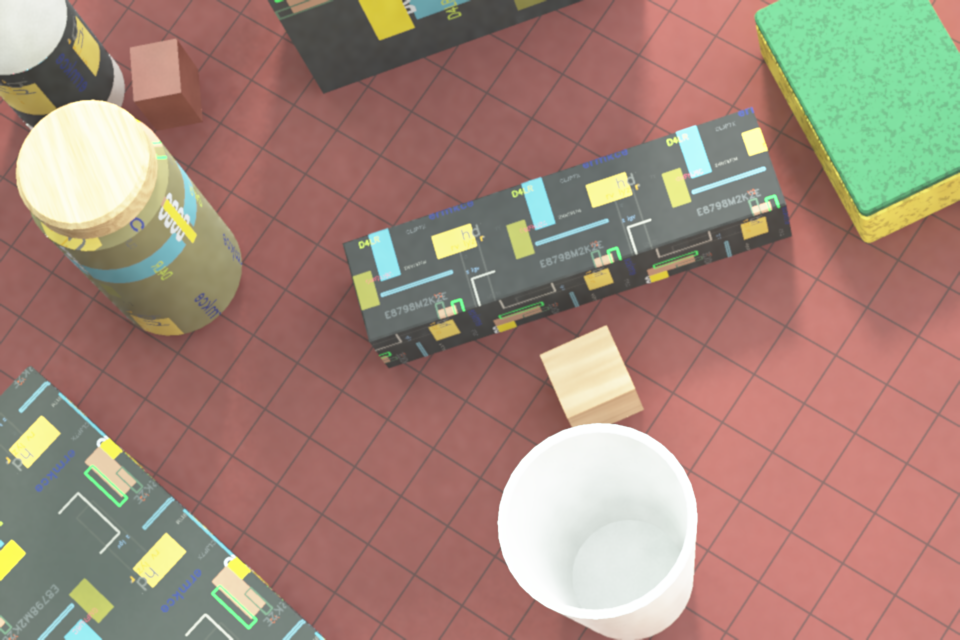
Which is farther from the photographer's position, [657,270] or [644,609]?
[657,270]

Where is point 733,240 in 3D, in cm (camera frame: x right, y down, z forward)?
(10.8, -3.4, 103.6)

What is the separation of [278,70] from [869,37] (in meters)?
0.27

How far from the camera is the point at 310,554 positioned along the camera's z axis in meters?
1.04

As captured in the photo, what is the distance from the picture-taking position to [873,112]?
1.02 meters

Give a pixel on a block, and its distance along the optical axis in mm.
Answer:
[166,84], 1093 mm

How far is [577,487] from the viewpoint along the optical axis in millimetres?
979

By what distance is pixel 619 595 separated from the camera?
1.01 m

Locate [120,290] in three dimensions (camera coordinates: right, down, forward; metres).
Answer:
(-0.152, -0.012, 1.029)

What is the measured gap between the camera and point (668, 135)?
3.395 ft

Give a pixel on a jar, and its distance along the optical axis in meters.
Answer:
(128, 217), 0.973 meters

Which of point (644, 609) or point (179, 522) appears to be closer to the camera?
point (644, 609)

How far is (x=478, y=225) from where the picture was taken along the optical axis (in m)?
1.04

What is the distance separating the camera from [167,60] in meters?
1.10

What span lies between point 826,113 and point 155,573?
0.34 meters

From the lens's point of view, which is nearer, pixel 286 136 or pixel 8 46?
pixel 8 46

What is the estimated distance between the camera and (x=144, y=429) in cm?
107.8

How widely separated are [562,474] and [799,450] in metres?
0.12
